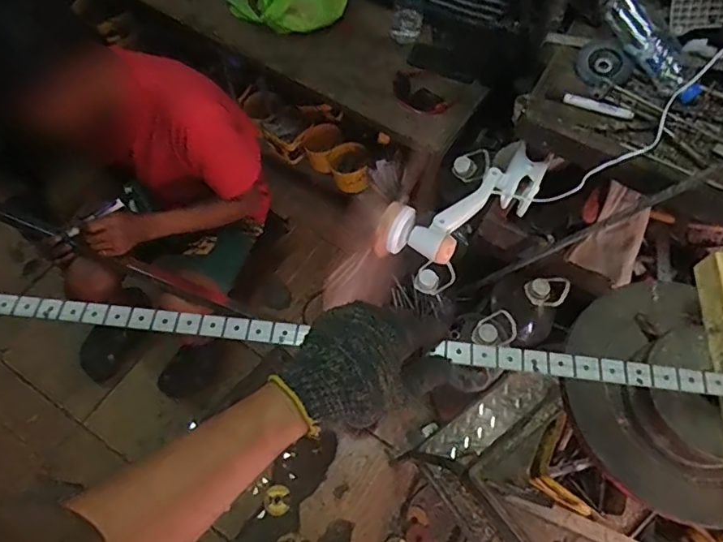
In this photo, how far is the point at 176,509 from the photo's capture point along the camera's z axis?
0.375 metres

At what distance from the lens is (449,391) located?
1.332 metres

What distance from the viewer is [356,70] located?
1.381 meters

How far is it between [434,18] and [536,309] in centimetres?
73.6

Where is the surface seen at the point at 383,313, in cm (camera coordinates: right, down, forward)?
(1.8, 3.5, 42.7)

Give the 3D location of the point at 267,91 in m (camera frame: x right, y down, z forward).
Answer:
(-0.262, -0.499, 1.453)

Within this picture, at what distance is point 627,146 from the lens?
2.614 ft

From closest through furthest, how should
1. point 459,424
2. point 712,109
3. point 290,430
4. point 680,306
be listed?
point 290,430 → point 680,306 → point 712,109 → point 459,424

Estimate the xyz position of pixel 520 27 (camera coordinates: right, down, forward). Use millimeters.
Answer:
(383, -588, 1266)

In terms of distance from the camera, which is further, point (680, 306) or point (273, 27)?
point (273, 27)

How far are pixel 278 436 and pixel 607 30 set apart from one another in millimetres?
886

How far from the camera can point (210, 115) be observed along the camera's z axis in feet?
3.287

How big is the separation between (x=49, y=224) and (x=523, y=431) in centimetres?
114.5

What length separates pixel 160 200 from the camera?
107.9 centimetres

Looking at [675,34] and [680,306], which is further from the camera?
[675,34]

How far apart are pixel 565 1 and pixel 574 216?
0.537m

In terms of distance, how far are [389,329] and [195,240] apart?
0.764 m

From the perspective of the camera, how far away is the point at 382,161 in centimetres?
136.3

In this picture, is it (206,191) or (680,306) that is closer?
(680,306)

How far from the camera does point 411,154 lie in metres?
1.314

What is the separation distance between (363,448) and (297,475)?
0.175 meters

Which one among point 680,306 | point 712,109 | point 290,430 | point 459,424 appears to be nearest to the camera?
point 290,430

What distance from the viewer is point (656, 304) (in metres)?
0.590
